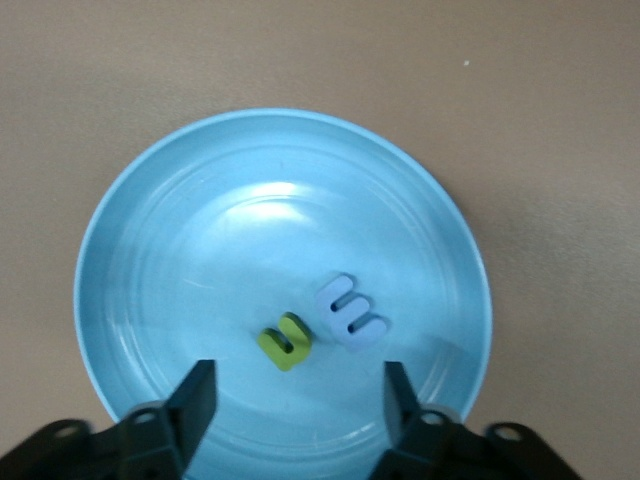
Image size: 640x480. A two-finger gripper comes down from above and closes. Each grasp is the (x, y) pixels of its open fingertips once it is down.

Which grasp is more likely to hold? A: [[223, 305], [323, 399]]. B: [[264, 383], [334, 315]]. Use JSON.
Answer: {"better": "A", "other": "blocked"}

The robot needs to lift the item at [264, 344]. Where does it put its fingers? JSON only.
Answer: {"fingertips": [[247, 319], [322, 364]]}

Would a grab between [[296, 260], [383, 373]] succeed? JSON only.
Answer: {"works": true}

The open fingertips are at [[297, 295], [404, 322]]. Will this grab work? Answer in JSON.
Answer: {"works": true}

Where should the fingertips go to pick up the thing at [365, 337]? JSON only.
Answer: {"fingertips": [[289, 263], [399, 366]]}

